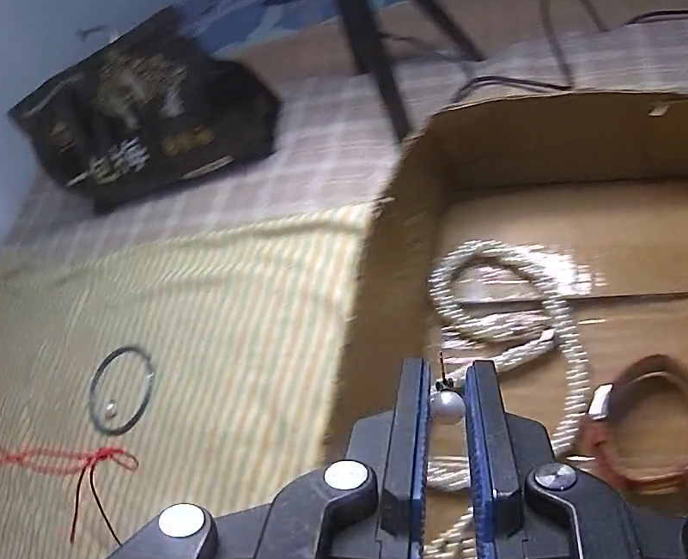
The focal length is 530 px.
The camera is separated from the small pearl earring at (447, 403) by 0.124 meters.
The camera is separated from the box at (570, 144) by 0.261 meters.
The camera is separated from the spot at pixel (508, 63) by 0.372 meters.
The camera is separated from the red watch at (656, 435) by 0.196 meters.
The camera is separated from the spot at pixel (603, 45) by 0.337 meters.
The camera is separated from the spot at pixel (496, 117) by 0.263 meters.
